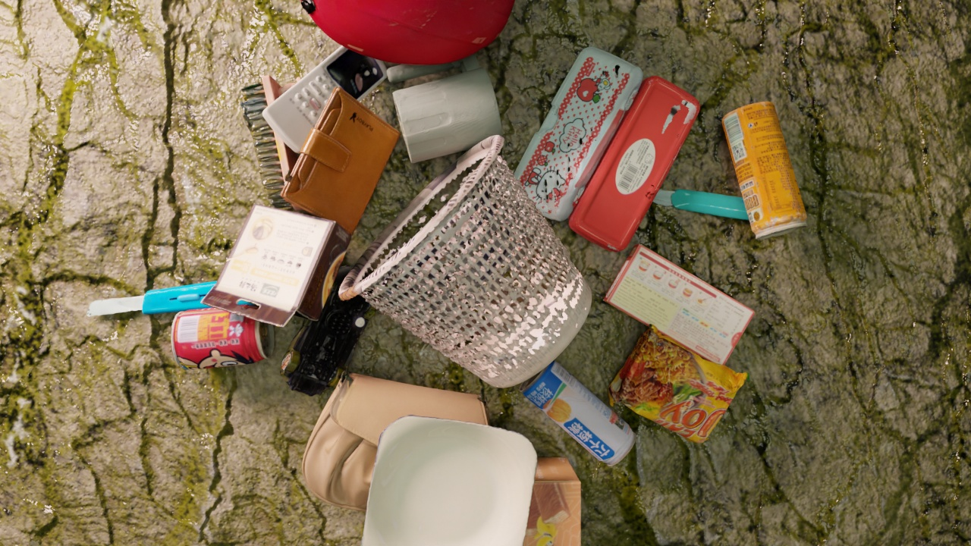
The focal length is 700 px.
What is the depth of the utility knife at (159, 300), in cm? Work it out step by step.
Opposite edges: (87, 311), (205, 295)
Physical span across the line of sight ~ 13.6 cm
Span in pixels = sqrt((205 - 87)**2 + (311 - 295)**2) = 119 px
Depth = focal length * physical span / span in pixels = 700 * 13.6 / 119 = 80.0 cm
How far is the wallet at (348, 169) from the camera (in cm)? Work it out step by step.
Opposite edges: (364, 105), (312, 215)
Physical span across the line of sight ~ 13.1 cm
Span in pixels = sqrt((364 - 312)**2 + (215 - 105)**2) = 122 px
Depth = focal length * physical span / span in pixels = 700 * 13.1 / 122 = 75.2 cm
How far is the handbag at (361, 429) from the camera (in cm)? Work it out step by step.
Opposite edges: (322, 501), (474, 394)
Physical span across the line of sight ~ 20.2 cm
Span in pixels = sqrt((474 - 322)**2 + (501 - 394)**2) = 186 px
Depth = focal length * physical span / span in pixels = 700 * 20.2 / 186 = 76.0 cm
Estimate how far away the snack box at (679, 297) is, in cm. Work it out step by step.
Opposite edges: (619, 269), (739, 340)
Physical span across the line of sight ~ 16.1 cm
Span in pixels = sqrt((739 - 619)**2 + (340 - 269)**2) = 139 px
Depth = focal length * physical span / span in pixels = 700 * 16.1 / 139 = 81.1 cm
